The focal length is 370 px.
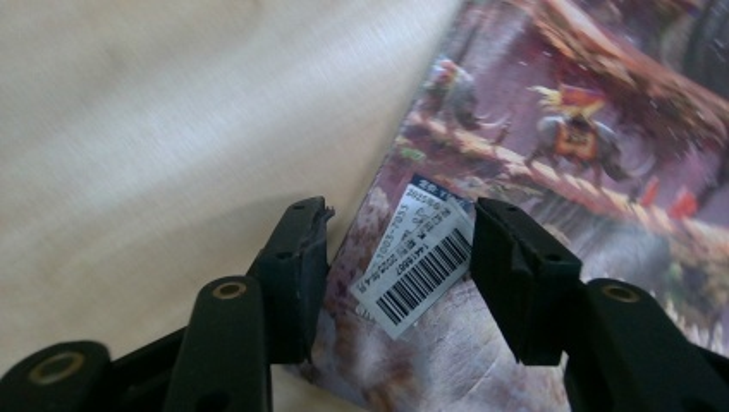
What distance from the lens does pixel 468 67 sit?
11.6 centimetres

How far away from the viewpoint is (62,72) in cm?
10.1

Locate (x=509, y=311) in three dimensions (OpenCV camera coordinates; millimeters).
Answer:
(31, 22, 77)

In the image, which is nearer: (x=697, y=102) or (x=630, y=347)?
(x=630, y=347)

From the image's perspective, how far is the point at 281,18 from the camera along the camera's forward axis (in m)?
0.109

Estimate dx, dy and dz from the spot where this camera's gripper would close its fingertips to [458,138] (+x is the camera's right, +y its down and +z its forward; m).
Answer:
(0.019, -0.028, 0.002)

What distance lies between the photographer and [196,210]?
4.10 inches

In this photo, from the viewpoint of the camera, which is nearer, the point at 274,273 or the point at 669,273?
the point at 274,273

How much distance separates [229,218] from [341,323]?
0.043 metres

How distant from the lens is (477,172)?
0.102 metres

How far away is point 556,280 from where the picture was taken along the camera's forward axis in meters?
0.068

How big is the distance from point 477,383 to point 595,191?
2.43 inches

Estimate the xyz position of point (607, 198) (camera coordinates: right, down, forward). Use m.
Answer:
(0.068, -0.002, 0.103)

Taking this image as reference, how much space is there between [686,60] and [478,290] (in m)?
0.114

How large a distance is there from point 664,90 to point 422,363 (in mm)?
121

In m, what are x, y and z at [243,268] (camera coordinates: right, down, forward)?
(-0.034, 0.018, 0.105)

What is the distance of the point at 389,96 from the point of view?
112 mm

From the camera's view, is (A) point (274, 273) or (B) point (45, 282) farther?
(B) point (45, 282)

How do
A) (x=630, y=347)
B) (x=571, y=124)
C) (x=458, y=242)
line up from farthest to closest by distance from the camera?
(x=571, y=124) > (x=458, y=242) > (x=630, y=347)

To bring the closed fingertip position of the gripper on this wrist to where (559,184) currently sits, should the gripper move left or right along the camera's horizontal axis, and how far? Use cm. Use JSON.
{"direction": "right", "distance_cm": 4.5}

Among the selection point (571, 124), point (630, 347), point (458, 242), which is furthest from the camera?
point (571, 124)

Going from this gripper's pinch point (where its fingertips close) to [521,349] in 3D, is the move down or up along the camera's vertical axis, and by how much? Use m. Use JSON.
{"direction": "down", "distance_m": 0.022}

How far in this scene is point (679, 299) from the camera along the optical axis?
10.6 cm

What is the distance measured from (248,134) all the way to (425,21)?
0.064m

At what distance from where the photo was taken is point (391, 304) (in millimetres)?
104

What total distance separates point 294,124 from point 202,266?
48 mm

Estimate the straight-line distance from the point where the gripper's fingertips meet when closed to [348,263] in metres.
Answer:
0.020
